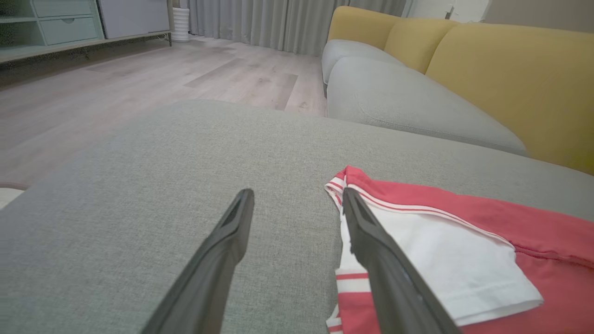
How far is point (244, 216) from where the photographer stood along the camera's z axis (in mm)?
88

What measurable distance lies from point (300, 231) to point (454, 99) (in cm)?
91.8

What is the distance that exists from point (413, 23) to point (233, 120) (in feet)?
6.993

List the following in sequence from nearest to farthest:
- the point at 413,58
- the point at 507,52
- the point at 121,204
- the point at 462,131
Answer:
the point at 121,204 → the point at 462,131 → the point at 507,52 → the point at 413,58

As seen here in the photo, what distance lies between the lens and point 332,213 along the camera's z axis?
23.4 centimetres

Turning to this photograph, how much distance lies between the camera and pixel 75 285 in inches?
6.17

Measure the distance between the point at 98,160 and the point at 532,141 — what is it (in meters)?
1.082

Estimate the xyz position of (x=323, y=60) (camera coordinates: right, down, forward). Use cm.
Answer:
(25.6, -111.6, 214.9)

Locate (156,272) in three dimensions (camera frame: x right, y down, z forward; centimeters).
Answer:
(-10.8, 7.4, 17.1)

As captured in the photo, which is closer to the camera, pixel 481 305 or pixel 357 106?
pixel 481 305

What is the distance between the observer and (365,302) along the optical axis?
15.3cm

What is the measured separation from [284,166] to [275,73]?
214.4 centimetres

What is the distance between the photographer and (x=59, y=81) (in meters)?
1.308

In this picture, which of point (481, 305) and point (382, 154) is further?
point (382, 154)

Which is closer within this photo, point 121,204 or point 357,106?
point 121,204

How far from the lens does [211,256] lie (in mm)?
70

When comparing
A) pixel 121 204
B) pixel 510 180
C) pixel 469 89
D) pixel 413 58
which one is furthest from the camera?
pixel 413 58

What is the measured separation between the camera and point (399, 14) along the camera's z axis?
9.841 ft

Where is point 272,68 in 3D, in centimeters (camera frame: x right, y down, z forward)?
(-25.3, -113.0, 234.9)

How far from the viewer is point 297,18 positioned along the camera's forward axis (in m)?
3.148

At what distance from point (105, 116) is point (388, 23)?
2.620 m

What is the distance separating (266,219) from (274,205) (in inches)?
0.77

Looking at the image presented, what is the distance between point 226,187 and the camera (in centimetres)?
24.4
